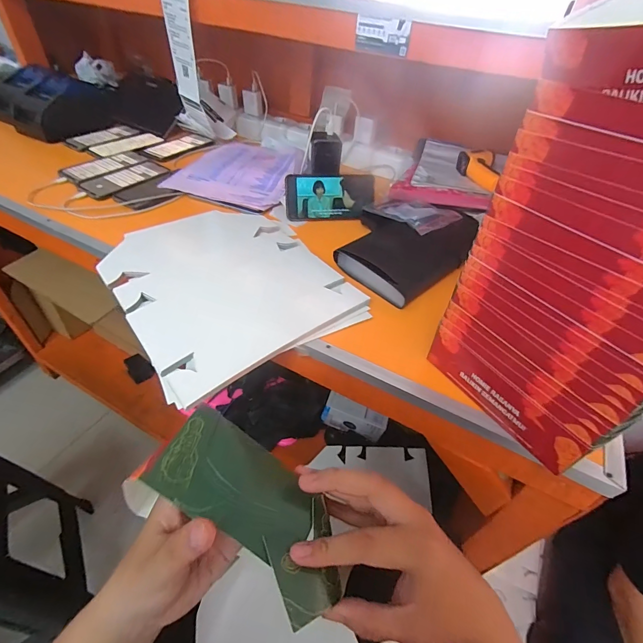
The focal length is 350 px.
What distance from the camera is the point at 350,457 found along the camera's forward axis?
1.03m

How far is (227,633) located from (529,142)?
482 millimetres

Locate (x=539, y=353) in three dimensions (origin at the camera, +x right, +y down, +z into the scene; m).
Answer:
(0.192, 0.028, 0.312)

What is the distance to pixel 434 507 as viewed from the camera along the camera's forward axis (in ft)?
3.00

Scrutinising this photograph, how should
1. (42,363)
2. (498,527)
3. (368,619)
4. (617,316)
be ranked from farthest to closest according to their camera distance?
(42,363) → (498,527) → (617,316) → (368,619)

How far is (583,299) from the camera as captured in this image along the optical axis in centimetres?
26.9

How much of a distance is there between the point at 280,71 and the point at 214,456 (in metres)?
0.97

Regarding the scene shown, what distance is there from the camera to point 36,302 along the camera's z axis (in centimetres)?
121.1

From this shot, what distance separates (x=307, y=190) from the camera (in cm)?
65.0

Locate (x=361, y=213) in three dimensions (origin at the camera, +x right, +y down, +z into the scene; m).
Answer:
(0.077, -0.207, 0.683)

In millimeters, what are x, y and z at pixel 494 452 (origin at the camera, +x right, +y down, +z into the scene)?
(199, 150, 406)

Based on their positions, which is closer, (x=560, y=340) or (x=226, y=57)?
(x=560, y=340)

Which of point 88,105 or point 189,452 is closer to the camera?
point 189,452

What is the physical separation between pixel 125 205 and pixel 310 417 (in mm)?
736

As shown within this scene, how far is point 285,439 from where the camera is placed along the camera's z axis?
105.8cm

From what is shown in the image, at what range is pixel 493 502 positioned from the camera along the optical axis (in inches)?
17.74

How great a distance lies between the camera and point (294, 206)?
25.88 inches

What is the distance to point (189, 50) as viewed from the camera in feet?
2.30

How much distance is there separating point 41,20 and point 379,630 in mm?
1476

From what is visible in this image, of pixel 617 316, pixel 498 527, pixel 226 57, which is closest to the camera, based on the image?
pixel 617 316

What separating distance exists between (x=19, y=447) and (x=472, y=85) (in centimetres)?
189.1

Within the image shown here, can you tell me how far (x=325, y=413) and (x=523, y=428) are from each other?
769mm

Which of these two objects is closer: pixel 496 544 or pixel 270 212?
pixel 496 544
